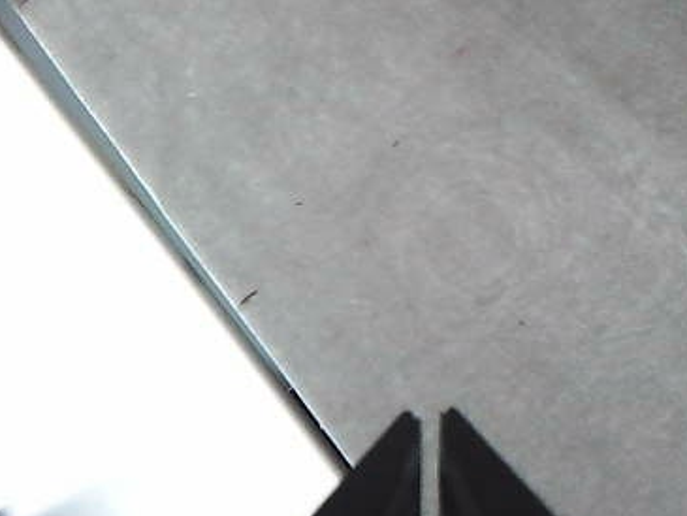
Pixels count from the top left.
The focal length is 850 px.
Depth estimate for the point at 366,49, please.
1) 25.2 centimeters
2) 16.5 centimeters
3) 58.8 centimeters
4) 38.5 centimeters
4)

For my depth test, please say which of the point at 593,253 and the point at 36,454 is the farther object.
1) the point at 593,253
2) the point at 36,454
2)

how far away is the point at 36,454 from the point at 586,420
1) 11.3 centimeters
2) 23.2 centimeters
2)

